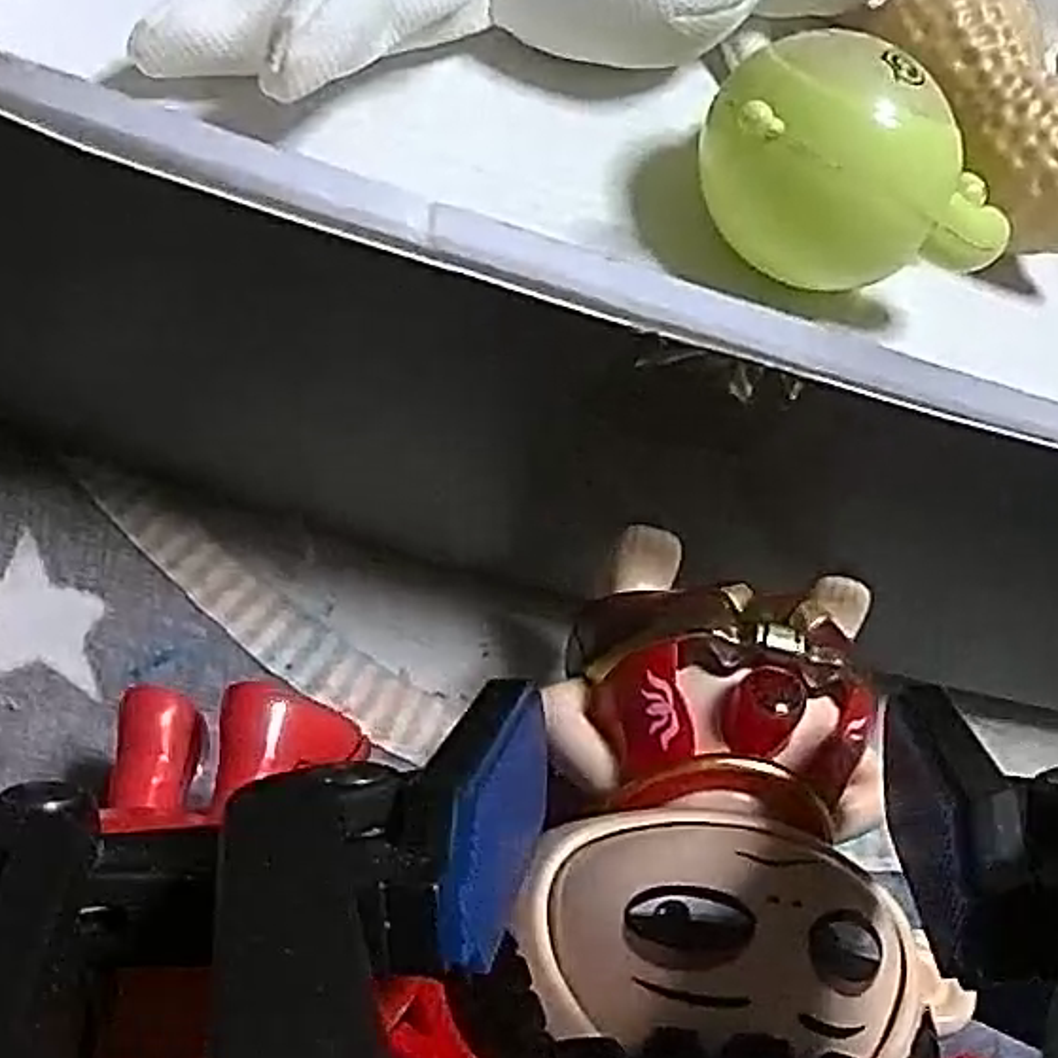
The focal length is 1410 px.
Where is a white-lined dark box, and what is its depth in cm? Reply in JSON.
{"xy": [523, 332], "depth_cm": 16.0}
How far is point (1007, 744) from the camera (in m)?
0.241
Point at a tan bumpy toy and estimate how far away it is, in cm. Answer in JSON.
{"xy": [1015, 105], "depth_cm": 29.0}
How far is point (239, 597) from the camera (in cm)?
19.1
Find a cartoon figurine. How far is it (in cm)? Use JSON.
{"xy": [712, 865], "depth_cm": 14.4}
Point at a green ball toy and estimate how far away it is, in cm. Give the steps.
Pixel: (835, 161)
Endpoints: (699, 193), (961, 132)
Apparent size = √((961 − 699)² + (193 − 132)²) = 269 px
Real size ≈ 4.9 cm
Distance = focal length × real size / apparent size = 1410 × 4.9 / 269 = 25.7 cm
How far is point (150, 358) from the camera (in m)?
0.168
